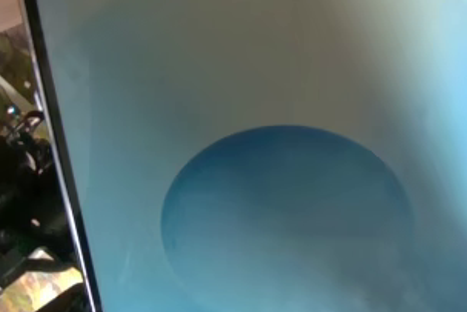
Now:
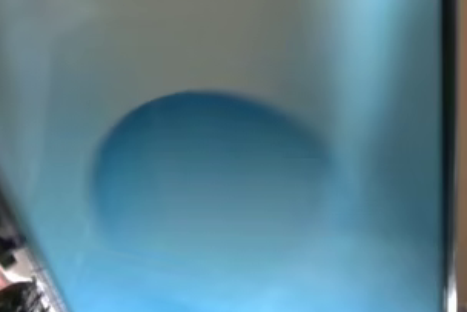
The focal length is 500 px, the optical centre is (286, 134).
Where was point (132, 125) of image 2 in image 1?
moved
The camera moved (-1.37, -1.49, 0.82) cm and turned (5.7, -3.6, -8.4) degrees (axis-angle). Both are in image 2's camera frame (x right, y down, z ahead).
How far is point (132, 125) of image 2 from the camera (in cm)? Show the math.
In image 1: it moved, so can't triangulate
Estimated depth ≈ 6.8 cm
